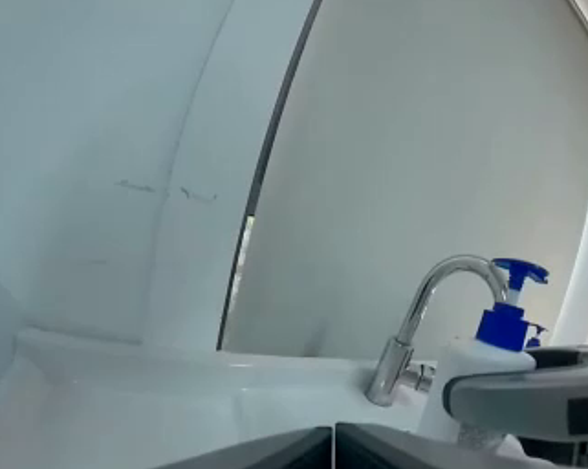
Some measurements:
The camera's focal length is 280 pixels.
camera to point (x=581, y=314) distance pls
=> 87.7 cm.
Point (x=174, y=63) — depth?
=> 29.6 cm.
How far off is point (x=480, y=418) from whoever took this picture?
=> 9.8 cm.
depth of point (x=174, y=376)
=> 29.9 cm.
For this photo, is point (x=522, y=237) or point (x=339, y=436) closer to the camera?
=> Point (x=339, y=436).
